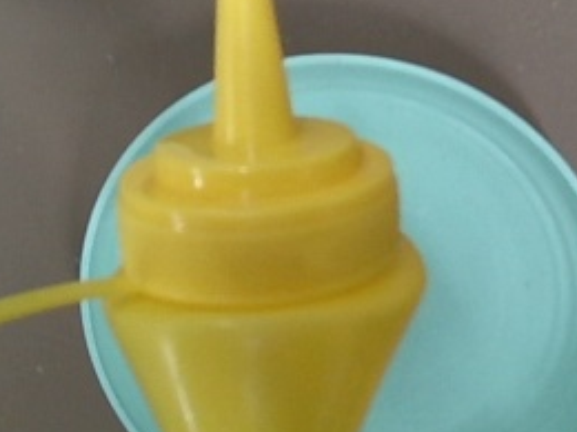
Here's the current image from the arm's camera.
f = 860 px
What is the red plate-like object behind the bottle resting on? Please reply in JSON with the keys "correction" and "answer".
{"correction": "The plate-like object is light turquoise, not red.", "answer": "It appears to be resting on a plain grey-brown surface."}
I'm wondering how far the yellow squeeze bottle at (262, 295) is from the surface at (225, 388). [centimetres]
1.3cm
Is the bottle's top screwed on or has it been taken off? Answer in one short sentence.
The top is on the bottle.
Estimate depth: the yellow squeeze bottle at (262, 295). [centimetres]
11.1cm
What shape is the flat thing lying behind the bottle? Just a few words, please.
Round, with a raised rim
